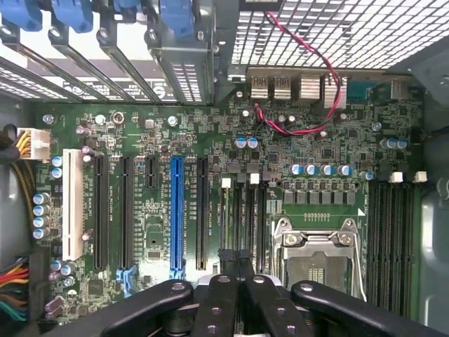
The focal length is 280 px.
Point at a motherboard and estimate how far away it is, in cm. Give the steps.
Position in the image: (153, 189)
Edge pixels: (39, 205), (418, 197)
Apparent span = √((418 - 39)² + (205 - 197)²) = 379 px
Actual span ≈ 31.3 cm
Depth = focal length · actual span / apparent span = 280 · 31.3 / 379 = 23.1 cm
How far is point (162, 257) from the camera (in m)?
0.227
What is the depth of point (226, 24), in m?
0.131
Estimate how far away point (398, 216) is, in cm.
23.1
